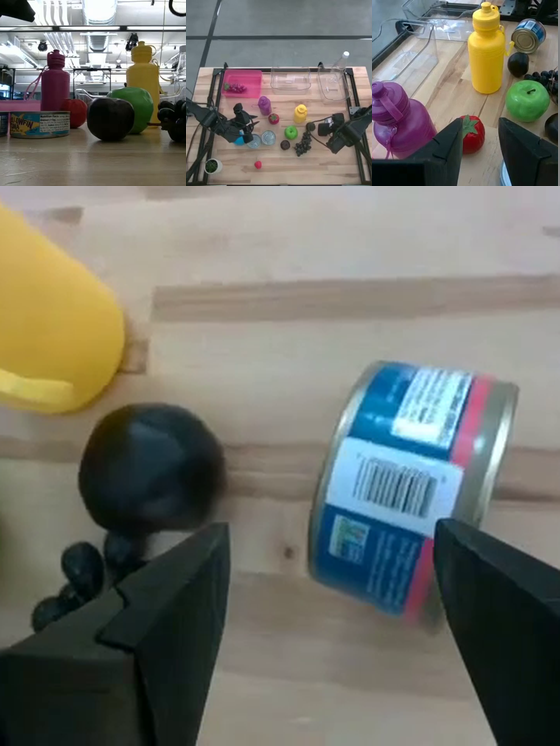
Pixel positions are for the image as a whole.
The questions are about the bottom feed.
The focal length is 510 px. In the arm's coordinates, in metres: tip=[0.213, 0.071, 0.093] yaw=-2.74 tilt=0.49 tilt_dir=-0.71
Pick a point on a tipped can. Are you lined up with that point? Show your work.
Tipped can: at (411, 490)
Spot straight below the gripper: (359, 537)
Gap right in the image ≈ 0.014 m
Gap up in the image ≈ 0.013 m
Image right, in the arm's axes = (cos(yaw), sin(yaw)) = (cos(-2.74), sin(-2.74)) = (-0.920, -0.391)
Image up, in the arm's axes = (-sin(yaw), cos(yaw)) = (0.391, -0.920)
Move = gap right · image right + gap up · image up = 0.014 · (-0.920, -0.391) + 0.013 · (0.391, -0.920) = (-0.008, -0.017) m
New position = tip + move = (0.213, 0.071) + (-0.008, -0.017) = (0.205, 0.054) m
Distance to move = √((-0.008)² + (-0.017)²) = 0.019 m
Lined up (within 0.02 m)? 0.019 < 0.02, so yes
